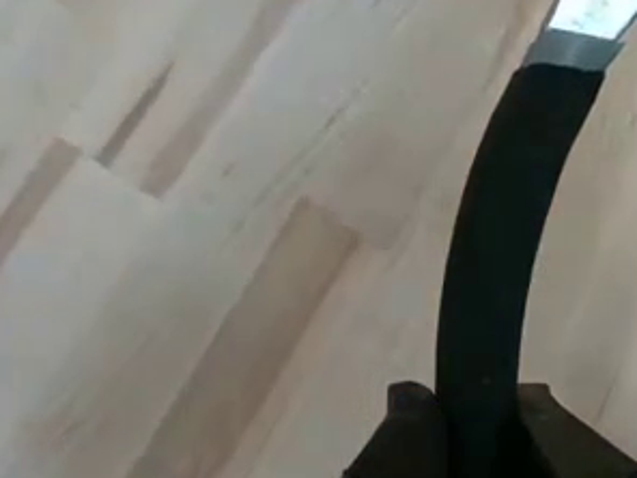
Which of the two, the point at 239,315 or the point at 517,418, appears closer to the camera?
the point at 517,418

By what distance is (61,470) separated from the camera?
258 millimetres

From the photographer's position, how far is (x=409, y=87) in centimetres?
30.2

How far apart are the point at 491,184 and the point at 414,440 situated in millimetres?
33

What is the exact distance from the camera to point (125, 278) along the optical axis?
26.8 centimetres

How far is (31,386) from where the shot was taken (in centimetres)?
25.8

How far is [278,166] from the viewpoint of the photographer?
28.5cm

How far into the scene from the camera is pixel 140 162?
0.273 meters

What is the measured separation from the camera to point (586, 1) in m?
0.087

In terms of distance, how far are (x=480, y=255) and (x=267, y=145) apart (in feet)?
0.677

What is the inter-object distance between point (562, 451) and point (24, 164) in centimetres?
23.4

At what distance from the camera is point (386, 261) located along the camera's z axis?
294 millimetres

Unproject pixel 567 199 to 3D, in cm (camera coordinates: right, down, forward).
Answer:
(11.7, -1.9, 31.8)

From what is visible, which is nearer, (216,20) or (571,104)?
(571,104)

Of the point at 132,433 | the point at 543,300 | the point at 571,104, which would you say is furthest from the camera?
the point at 543,300

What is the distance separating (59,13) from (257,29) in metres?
0.071

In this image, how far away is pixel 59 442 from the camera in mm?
258

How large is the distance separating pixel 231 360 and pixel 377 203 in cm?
8.8

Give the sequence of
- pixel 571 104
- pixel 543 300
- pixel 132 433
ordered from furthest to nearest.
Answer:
pixel 543 300 > pixel 132 433 > pixel 571 104

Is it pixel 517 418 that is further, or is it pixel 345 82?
pixel 345 82

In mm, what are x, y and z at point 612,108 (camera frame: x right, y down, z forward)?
(142, -63, 327)

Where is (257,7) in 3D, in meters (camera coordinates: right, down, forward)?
(-0.023, -0.091, 0.288)

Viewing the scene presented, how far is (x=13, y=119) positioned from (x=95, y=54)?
37mm
